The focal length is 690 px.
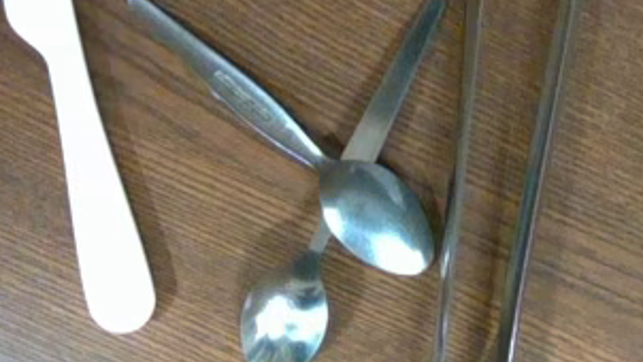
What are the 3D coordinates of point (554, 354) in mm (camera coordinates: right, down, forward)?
(78, 58, 222)

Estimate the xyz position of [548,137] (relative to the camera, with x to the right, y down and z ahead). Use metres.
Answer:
(0.077, -0.015, 0.226)

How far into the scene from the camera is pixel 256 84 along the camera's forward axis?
23.8cm

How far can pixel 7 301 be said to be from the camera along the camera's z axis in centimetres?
24.3

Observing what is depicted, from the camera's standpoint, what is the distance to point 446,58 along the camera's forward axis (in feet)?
0.764

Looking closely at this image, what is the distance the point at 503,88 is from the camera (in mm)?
230

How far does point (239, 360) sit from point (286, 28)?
0.368 feet

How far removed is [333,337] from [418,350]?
1.13 inches

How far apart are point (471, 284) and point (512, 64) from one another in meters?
0.076

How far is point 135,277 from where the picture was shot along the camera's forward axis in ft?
0.771

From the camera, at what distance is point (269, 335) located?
0.755ft

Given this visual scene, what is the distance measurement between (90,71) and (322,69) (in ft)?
0.254

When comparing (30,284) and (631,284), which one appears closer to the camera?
(631,284)

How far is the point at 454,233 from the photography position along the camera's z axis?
227 millimetres

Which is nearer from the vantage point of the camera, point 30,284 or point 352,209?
point 352,209

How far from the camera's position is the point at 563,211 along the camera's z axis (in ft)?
0.737

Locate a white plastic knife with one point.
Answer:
(71, 103)
